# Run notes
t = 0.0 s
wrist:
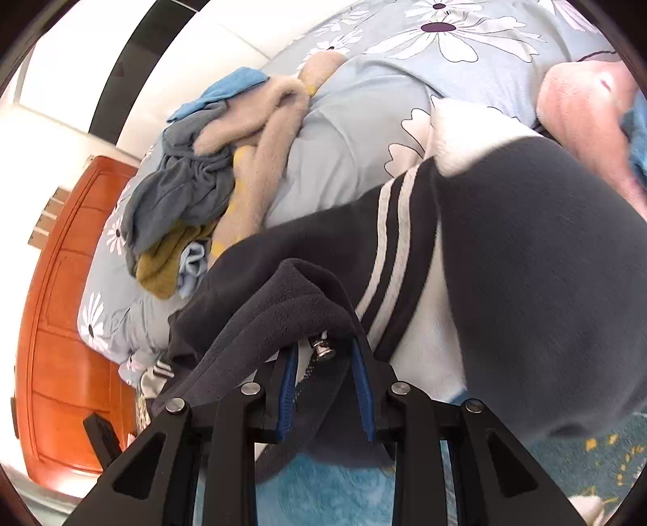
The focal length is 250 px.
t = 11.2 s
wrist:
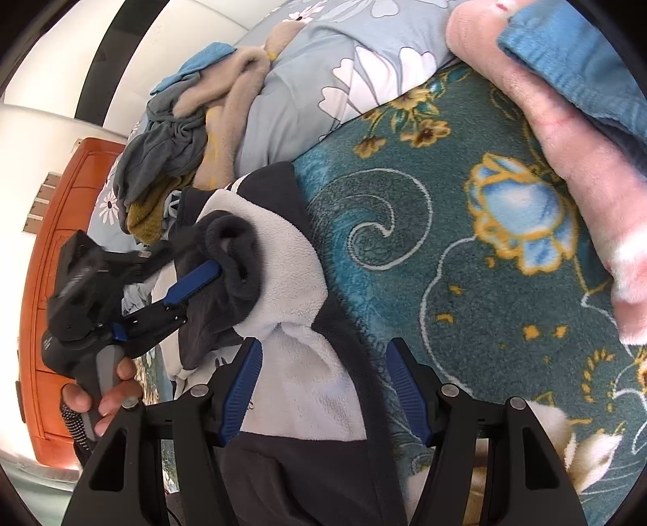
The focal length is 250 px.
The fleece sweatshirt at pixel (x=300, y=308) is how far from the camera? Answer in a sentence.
Looking through the camera, the fleece sweatshirt at pixel (x=300, y=308) is about 16.9 cm away.
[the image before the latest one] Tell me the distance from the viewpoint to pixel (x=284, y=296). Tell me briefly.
The depth at pixel (x=284, y=296) is 11.8 cm.
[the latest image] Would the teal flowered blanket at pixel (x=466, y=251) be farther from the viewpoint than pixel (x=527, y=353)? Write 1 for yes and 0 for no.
1
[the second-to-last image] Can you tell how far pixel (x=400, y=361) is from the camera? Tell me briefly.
By my estimate, pixel (x=400, y=361) is 12.7 cm from the camera.
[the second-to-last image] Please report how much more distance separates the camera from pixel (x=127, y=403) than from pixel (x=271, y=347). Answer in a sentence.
Along the viewing axis, pixel (x=127, y=403) lies beyond pixel (x=271, y=347) by 51.1 cm.
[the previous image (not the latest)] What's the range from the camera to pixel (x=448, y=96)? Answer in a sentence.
The distance between the camera and pixel (x=448, y=96) comes out to 14.0 cm.
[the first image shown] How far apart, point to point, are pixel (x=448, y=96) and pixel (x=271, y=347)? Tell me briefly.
From pixel (x=448, y=96) to pixel (x=271, y=347) it is 21.8 cm.
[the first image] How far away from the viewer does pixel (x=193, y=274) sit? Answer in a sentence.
The estimated depth of pixel (x=193, y=274) from the camera is 29.8 cm.
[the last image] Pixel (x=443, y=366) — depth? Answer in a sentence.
Relative to the camera, pixel (x=443, y=366) sits at a depth of 12.9 cm.
